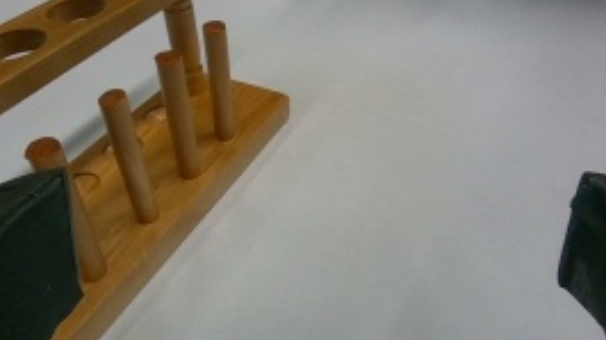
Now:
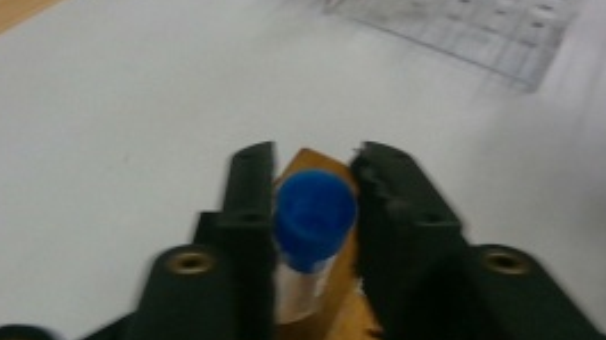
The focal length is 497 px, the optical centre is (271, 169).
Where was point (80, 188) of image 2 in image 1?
hidden
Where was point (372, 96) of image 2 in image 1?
[276, 0]
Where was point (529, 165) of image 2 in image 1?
[393, 25]
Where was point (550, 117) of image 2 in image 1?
[417, 0]
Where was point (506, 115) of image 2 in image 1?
[382, 1]
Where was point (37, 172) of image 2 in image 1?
hidden
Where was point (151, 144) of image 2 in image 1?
hidden
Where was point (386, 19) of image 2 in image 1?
out of view
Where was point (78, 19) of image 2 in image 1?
out of view
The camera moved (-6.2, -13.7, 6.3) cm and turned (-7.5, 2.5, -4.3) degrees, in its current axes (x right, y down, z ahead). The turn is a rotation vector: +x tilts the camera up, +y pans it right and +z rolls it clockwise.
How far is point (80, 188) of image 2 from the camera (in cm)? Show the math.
Match in image 1: hidden, so can't triangulate
Depth by eye ≈ 25.1 cm
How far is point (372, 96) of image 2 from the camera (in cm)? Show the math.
Match in image 1: (276, 0)
Lens distortion: small
Corrected for the turn = (276, 0) rotated by (7.5, -2.5, 4.3) degrees = (270, -76)
Disparity in y = -76 - 96 = -172 px
Pixels from centre = -76 - 169 = -245 px
Depth = (focal length × move down - pixels from centre × move ahead) / disparity = (497 × (-13.7) - (-245) × 6.3) / (-172) = (-6808.9 - (-1543.5)) / (-172) = -5265.4 / (-172) = 30.6 cm
